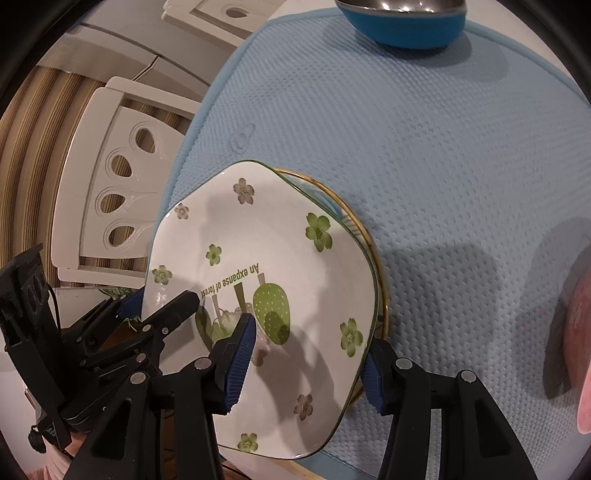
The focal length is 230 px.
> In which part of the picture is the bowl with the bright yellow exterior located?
The bowl at the top of the picture has a blue exterior, not a yellow one.
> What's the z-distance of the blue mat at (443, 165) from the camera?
Approx. 9.7 centimetres
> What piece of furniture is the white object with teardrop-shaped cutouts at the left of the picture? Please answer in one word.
Chair
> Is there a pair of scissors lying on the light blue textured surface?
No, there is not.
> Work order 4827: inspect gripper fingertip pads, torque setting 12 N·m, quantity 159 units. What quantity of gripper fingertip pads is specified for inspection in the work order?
The work order specifies a quantity of 159 units.
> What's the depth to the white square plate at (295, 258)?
Approx. 11.8 centimetres
